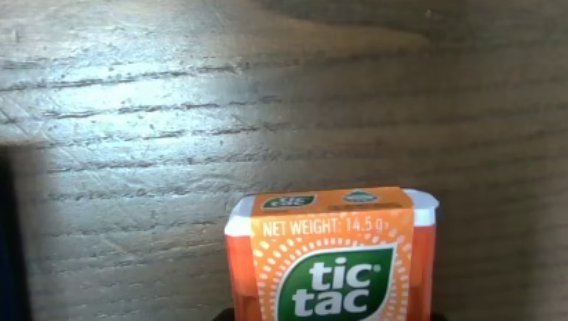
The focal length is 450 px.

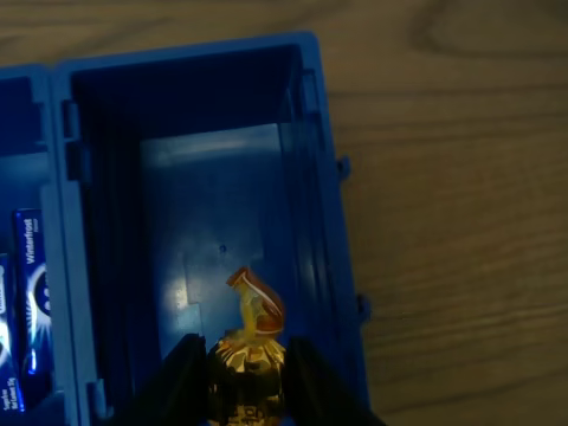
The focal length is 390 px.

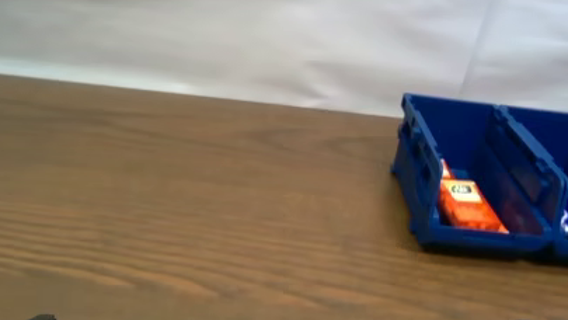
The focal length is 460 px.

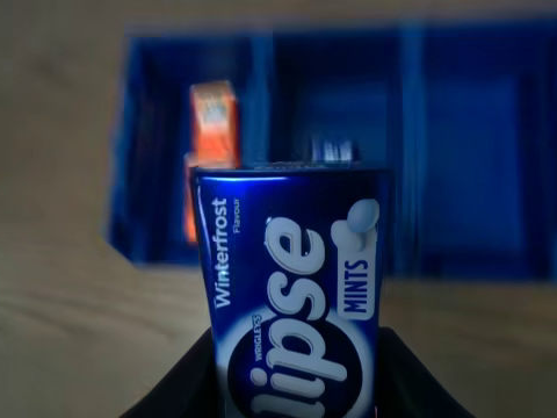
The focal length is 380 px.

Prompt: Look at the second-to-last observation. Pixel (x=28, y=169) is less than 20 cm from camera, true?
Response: No.

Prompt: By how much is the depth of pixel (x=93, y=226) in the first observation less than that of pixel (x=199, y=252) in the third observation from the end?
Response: 11.2 cm.

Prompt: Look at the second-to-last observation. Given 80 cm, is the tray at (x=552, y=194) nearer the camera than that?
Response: Yes.

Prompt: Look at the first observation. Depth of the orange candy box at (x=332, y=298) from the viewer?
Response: Roughly 7.7 cm.

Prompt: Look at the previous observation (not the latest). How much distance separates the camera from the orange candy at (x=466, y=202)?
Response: Roughly 39.1 cm.

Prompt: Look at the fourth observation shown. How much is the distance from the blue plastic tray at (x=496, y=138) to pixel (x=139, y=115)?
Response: Roughly 26.2 cm.

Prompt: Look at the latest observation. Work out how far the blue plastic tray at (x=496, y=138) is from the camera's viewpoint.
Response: Roughly 28.0 cm.

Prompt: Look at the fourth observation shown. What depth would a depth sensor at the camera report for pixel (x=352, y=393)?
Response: Roughly 6.8 cm.

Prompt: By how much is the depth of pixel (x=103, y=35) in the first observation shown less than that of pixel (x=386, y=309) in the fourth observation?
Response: 19.3 cm.

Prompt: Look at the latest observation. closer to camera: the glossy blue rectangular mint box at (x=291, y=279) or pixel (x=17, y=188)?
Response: The glossy blue rectangular mint box at (x=291, y=279).

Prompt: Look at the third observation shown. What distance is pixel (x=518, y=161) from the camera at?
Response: Roughly 40.3 cm.

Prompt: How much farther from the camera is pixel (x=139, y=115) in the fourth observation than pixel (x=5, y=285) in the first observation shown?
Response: 17.1 cm.

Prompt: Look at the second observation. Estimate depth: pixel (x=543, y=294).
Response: Roughly 22.2 cm.

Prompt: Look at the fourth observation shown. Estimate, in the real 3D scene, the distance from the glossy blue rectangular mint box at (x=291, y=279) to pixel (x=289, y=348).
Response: Roughly 1.3 cm.

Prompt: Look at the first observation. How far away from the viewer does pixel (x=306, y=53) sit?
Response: Roughly 8.9 cm.

